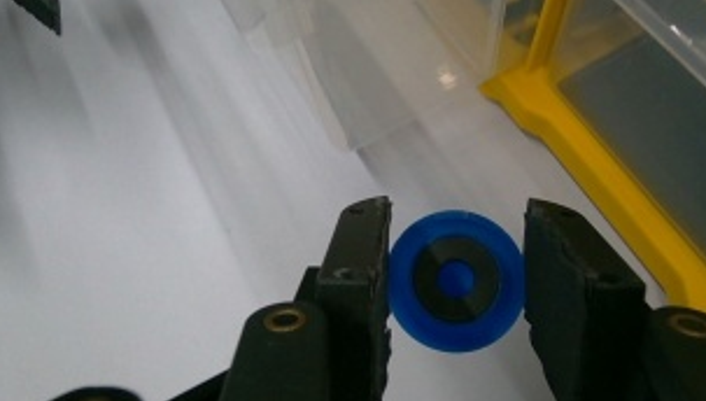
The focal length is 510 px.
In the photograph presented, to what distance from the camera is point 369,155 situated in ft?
0.733

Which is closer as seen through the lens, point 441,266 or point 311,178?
point 441,266

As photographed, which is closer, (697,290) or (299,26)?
(299,26)

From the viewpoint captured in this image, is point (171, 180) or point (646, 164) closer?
point (646, 164)

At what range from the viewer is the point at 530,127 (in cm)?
20.7

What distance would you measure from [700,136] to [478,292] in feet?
0.350

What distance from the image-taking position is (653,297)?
18.5cm

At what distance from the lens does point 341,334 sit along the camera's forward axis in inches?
2.78

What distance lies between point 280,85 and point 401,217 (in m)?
0.090

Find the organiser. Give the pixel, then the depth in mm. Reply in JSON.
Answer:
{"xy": [602, 166], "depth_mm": 185}

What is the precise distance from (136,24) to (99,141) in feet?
0.226

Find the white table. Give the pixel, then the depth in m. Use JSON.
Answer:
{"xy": [89, 271], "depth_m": 0.216}

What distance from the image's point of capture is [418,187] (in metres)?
0.214

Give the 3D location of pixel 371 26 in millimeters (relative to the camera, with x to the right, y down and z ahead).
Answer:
(6, -49, 143)

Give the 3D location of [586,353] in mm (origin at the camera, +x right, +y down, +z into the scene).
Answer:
(32, 21, 66)

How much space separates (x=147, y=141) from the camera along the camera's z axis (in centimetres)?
24.0

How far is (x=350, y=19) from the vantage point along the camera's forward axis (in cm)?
13.7

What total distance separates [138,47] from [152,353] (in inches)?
5.98

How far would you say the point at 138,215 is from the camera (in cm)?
22.4
